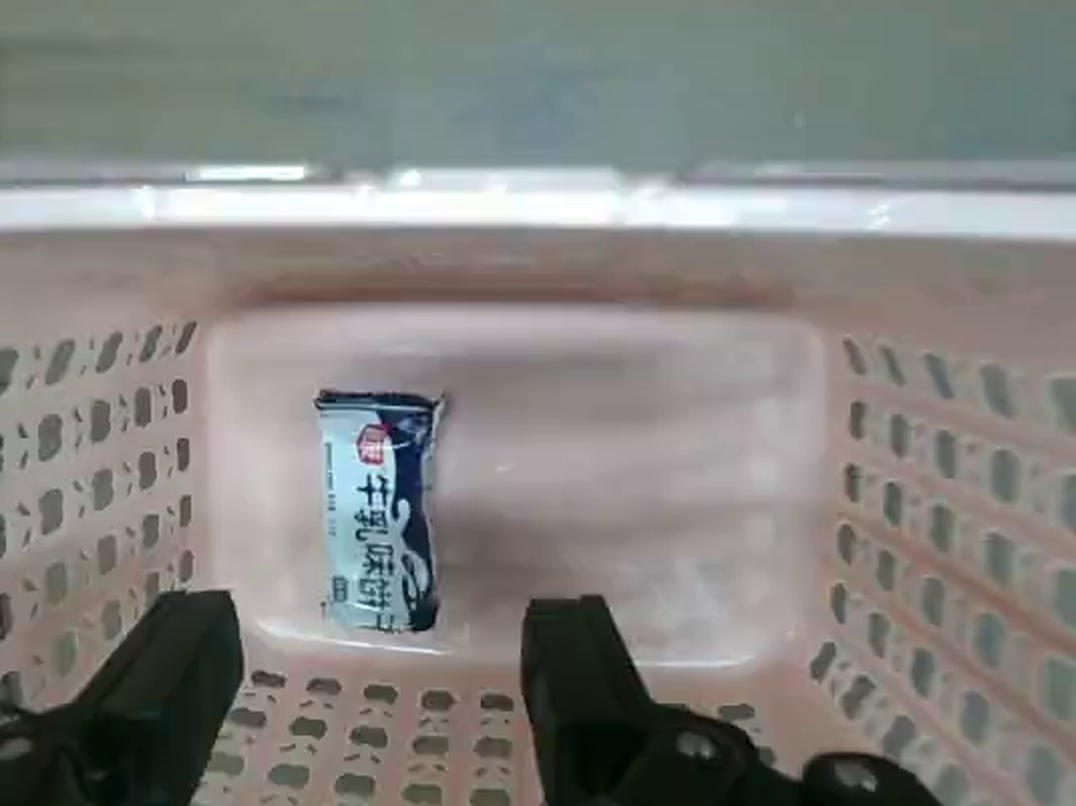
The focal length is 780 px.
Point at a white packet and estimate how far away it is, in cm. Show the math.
Location: (383, 513)
Opposite edges: (374, 629), (379, 392)
Span in pixels = sqrt((379 - 374)^2 + (629 - 392)^2) = 237 px
Real span: about 8.8 cm
Depth = focal length * real span / span in pixels = 780 * 8.8 / 237 = 29.0 cm
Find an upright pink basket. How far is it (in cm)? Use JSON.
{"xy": [632, 489], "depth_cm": 29.6}
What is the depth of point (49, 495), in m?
0.220
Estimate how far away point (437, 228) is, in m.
0.132
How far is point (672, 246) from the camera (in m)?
0.151
